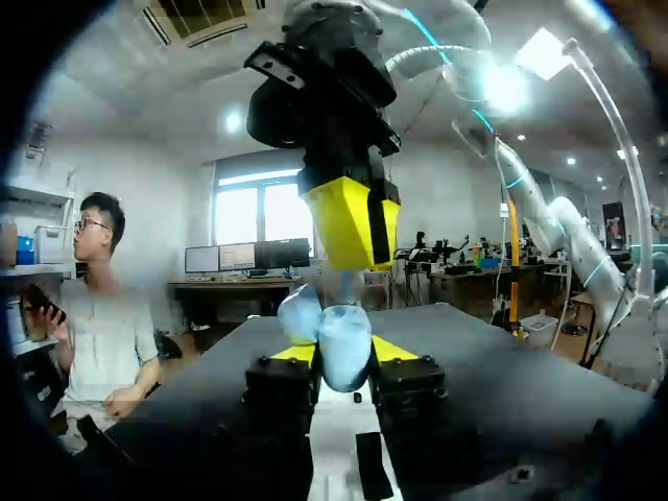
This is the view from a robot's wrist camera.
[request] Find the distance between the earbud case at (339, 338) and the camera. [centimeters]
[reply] The depth is 9.3cm.
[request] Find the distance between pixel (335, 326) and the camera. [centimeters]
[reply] The depth is 9.8cm.
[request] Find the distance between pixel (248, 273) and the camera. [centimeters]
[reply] The depth is 229.6cm.
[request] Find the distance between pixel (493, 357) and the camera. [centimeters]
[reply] The depth is 28.8cm.
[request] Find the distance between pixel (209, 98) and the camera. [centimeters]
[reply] The depth is 151.6cm.
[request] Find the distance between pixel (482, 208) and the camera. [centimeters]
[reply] The depth is 264.5cm.
